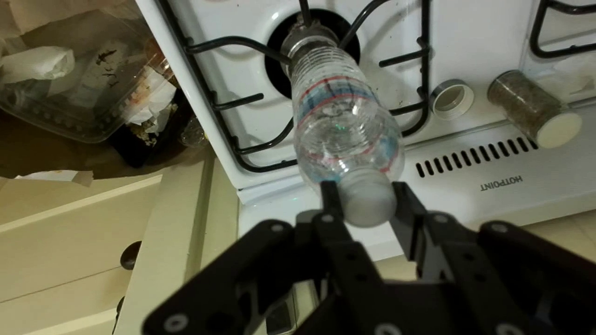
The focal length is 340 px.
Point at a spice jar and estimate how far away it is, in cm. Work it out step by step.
Position in the image: (533, 109)
Endpoints: (492, 81), (570, 139)
Size in pixels = √((570 − 492)² + (139 − 81)²) = 97 px
Actual size ≈ 9.7 cm
Distance = focal length × actual size ÷ size in pixels = 340 × 9.7 ÷ 97 = 34.0 cm
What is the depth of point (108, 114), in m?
0.55
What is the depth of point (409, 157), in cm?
41.4
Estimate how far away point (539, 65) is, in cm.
37.2
